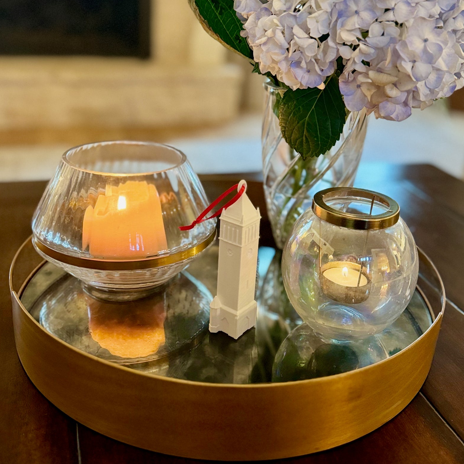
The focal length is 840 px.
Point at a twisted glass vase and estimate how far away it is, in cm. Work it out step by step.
Location: (300, 171)
Edge pixels: (273, 233), (350, 113)
Apparent span = √((350 − 273)² + (233 − 113)²) = 143 px
Real span ≈ 14.8 cm
Depth = focal length × real span ÷ apparent span = 840 × 14.8 ÷ 143 = 86.9 cm
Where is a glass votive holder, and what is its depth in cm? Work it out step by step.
Location: (122, 217)
Edge pixels: (33, 229), (207, 203)
Apparent span = √((207 − 33)² + (229 − 203)²) = 176 px
Real span ≈ 15.8 cm
Depth = focal length × real span ÷ apparent span = 840 × 15.8 ÷ 176 = 75.4 cm
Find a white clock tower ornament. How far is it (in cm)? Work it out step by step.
Location: (237, 269)
Edge pixels: (231, 336), (244, 181)
Apparent span = √((244 − 231)² + (336 − 181)²) = 156 px
Real span ≈ 13.3 cm
Depth = focal length × real span ÷ apparent span = 840 × 13.3 ÷ 156 = 71.6 cm
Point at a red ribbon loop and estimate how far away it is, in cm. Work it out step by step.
Location: (214, 205)
Edge pixels: (183, 231), (245, 185)
Apparent span = √((245 − 183)² + (231 − 185)²) = 77 px
Real span ≈ 6.6 cm
Depth = focal length × real span ÷ apparent span = 840 × 6.6 ÷ 77 = 72.0 cm
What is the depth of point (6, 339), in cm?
74.1
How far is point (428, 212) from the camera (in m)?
1.068
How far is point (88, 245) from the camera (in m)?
0.743
